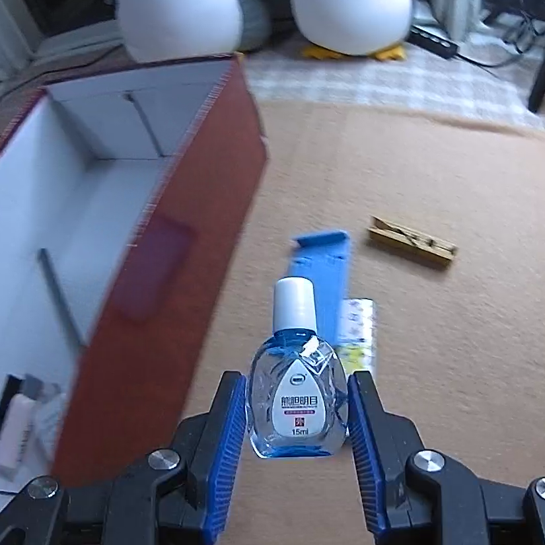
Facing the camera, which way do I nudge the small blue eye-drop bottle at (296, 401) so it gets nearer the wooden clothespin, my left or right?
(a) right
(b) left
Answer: b
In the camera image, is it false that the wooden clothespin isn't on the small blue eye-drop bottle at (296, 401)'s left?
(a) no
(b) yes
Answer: a
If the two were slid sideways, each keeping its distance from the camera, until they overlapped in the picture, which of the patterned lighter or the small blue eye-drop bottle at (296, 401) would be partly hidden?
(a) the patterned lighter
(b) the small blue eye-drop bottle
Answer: a
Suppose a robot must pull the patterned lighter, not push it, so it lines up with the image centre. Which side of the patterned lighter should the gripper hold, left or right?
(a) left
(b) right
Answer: a
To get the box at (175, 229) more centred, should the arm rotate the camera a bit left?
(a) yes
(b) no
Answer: a
